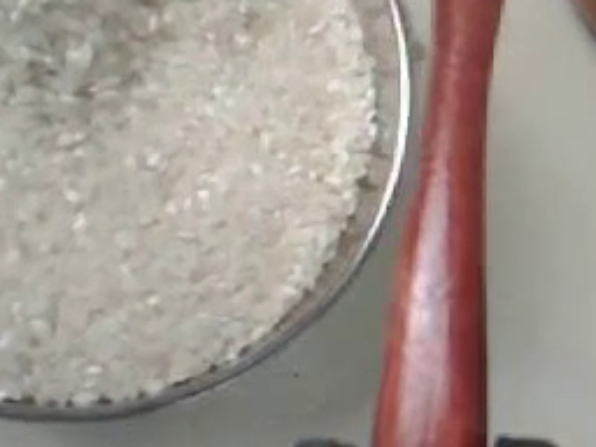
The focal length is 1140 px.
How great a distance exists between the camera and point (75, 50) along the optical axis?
0.25 m

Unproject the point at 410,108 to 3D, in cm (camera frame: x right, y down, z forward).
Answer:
(2.5, -2.5, 25.1)

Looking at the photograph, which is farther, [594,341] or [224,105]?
[594,341]

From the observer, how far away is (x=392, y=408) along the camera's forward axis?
105 mm

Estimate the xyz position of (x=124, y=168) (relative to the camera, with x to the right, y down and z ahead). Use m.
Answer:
(-0.036, -0.012, 0.248)

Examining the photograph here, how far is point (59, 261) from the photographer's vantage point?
0.769 feet

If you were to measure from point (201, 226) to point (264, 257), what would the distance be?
0.01 meters

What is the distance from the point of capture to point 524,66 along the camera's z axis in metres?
0.33

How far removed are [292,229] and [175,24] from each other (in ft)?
0.17

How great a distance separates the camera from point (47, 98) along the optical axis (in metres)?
0.25

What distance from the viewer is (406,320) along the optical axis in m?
0.11

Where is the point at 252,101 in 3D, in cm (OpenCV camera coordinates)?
(-1.0, -2.7, 25.8)

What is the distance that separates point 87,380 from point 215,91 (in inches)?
2.75

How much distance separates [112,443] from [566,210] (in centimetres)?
14.3

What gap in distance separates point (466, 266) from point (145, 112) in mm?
159

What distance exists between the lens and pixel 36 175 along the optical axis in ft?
0.79

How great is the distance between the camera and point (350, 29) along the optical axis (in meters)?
0.26

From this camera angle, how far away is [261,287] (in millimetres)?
245

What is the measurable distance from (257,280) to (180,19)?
62 mm

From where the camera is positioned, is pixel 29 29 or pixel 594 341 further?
pixel 594 341
